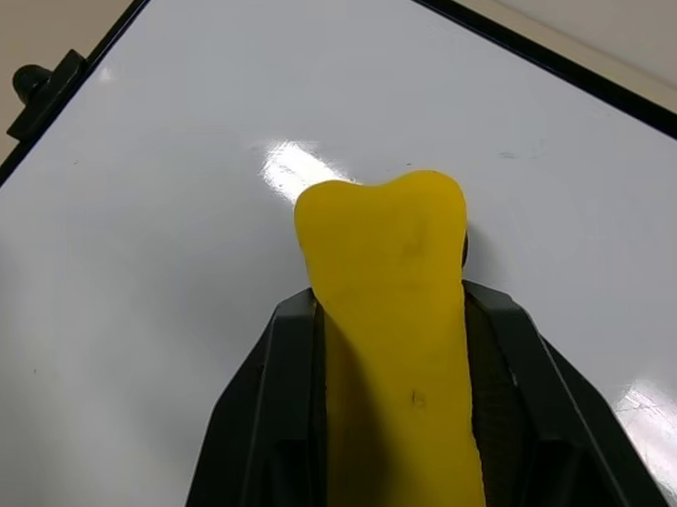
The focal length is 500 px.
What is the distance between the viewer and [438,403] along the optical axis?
0.086 m

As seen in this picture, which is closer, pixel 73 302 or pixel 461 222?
pixel 461 222

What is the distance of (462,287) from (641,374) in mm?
45

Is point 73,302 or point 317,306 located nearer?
point 317,306

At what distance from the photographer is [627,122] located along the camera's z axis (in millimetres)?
114

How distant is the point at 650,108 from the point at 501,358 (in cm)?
8.0

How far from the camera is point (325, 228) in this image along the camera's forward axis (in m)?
0.091

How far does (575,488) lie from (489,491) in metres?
0.018

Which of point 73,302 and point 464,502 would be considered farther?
point 73,302

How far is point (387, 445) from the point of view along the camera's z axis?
0.084 meters

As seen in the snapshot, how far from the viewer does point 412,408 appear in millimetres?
85

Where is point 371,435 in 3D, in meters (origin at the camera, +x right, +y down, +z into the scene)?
(0.006, 0.031, 0.085)

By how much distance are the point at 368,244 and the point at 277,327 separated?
25 millimetres

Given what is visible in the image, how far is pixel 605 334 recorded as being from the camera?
10.4cm

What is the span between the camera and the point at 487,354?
0.260 ft

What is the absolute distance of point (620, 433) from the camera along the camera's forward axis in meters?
0.064

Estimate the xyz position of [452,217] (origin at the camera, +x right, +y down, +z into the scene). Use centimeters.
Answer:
(2.2, -0.7, 9.4)

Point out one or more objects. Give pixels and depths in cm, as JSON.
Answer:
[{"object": "eraser", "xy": [396, 322], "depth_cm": 8.9}]
